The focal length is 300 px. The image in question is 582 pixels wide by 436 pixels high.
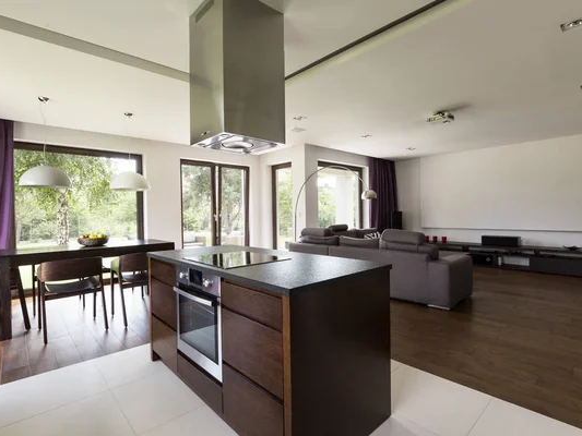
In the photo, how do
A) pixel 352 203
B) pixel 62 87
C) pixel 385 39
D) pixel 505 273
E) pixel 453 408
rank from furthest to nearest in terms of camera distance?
pixel 352 203 → pixel 505 273 → pixel 62 87 → pixel 385 39 → pixel 453 408

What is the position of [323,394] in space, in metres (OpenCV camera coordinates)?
(0.14, 0.79, 1.34)

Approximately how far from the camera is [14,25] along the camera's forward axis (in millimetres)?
2084

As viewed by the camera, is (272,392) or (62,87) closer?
(272,392)

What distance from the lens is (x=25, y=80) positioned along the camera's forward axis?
9.32 ft

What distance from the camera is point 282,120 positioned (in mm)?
2224

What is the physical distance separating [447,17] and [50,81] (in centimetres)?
355

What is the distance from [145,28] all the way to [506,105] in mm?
4246

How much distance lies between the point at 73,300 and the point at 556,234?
8.36 meters

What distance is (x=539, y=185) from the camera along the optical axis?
19.6 ft

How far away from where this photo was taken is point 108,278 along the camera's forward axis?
4.91m

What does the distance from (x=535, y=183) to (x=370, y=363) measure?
6.37 m

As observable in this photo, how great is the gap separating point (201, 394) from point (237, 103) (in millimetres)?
1833

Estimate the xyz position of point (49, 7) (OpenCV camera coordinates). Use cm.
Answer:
(-157, -137, 190)

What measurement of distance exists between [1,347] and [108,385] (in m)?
1.44

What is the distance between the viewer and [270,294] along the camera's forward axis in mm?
1307

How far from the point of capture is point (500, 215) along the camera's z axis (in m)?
6.46

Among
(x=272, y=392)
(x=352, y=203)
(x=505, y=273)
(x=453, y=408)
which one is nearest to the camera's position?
(x=272, y=392)

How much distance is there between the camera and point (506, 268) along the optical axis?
5987mm

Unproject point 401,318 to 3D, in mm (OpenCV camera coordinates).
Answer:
(1182, 1089, 3281)

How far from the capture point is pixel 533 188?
19.9 ft

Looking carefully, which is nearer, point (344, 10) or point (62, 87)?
point (344, 10)

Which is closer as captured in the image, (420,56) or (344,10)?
(344,10)
